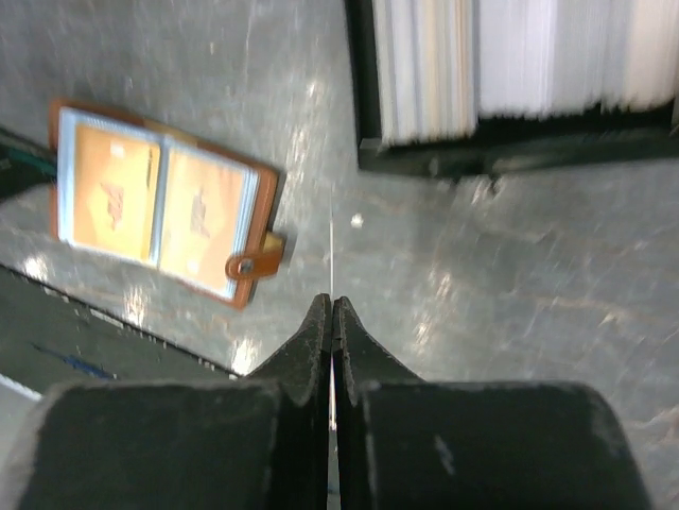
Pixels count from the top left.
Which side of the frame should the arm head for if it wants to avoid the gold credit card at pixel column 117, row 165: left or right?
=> right
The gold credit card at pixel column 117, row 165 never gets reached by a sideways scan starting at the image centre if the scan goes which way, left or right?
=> right
